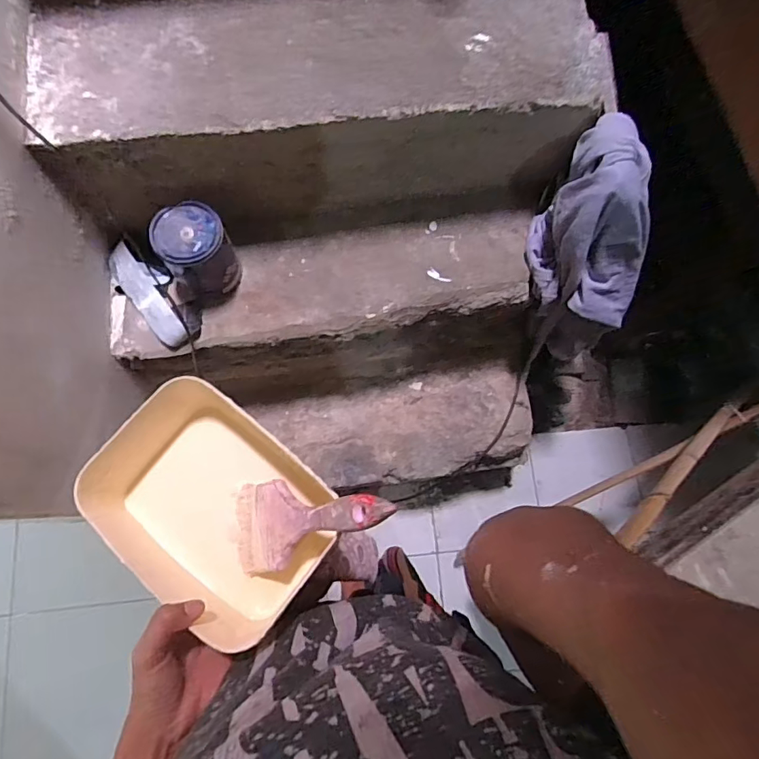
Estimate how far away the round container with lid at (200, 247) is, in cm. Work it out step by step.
Edge pixels: (170, 205), (219, 303)
Real span across the view: about 18.1 cm
Span in the image = sqrt((219 - 170)^2 + (303 - 205)^2) = 110 px
Focal length: about 500 px
Distance = focal length * real span / span in the image = 500 * 18.1 / 110 = 82.3 cm
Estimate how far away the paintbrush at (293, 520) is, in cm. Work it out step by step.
Edge pixels: (237, 538), (396, 508)
Real span across the view: about 12.8 cm
Span in the image = sqrt((396 - 237)^2 + (538 - 508)^2) = 162 px
Distance = focal length * real span / span in the image = 500 * 12.8 / 162 = 39.5 cm
